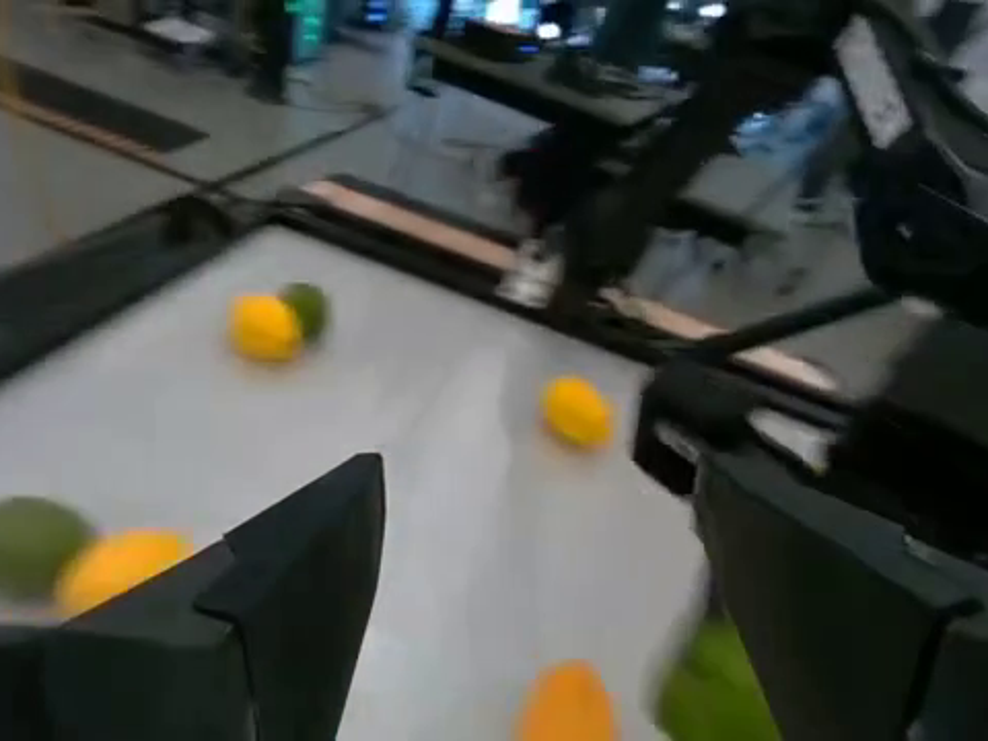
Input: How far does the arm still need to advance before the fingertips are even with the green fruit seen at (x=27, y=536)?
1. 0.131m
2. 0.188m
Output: 2
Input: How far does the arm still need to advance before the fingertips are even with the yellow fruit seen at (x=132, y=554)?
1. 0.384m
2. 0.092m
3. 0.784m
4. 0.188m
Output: 4
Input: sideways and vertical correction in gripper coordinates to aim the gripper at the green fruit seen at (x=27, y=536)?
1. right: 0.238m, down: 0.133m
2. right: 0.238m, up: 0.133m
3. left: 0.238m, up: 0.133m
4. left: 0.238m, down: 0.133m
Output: 4
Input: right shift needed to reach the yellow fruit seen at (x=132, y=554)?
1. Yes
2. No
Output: 2
